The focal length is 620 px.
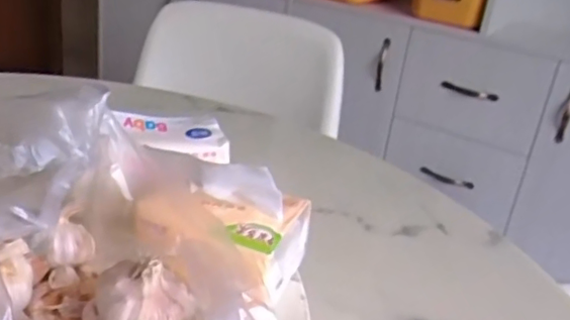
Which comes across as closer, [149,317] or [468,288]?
[149,317]

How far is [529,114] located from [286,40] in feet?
2.174

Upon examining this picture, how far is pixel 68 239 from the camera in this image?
481 mm

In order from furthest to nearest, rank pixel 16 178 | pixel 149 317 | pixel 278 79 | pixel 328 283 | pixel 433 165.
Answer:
pixel 433 165
pixel 278 79
pixel 328 283
pixel 16 178
pixel 149 317

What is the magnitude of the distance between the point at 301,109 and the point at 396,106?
0.503 m

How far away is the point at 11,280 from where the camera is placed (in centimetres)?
40.6

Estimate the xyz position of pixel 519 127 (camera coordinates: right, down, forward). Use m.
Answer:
(0.580, -0.080, 1.571)

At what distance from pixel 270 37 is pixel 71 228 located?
86.8 cm

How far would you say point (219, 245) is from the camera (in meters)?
0.436

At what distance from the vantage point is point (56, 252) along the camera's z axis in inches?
18.67

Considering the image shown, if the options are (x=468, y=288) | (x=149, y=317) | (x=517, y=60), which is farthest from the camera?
(x=517, y=60)

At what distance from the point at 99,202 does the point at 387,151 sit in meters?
1.345

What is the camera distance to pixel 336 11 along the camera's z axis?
1708mm

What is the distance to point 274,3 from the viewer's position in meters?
1.810

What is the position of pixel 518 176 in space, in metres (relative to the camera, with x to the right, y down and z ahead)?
(0.601, 0.042, 1.635)

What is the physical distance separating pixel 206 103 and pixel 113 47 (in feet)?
4.234

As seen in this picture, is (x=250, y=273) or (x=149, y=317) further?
(x=250, y=273)

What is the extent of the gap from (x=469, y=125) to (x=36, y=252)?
4.442ft

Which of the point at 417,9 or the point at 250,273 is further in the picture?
the point at 417,9

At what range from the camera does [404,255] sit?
68.9cm

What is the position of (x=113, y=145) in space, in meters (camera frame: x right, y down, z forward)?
(-0.125, -0.010, 0.446)

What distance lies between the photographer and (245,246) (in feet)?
1.510

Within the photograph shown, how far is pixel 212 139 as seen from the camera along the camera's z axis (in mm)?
591
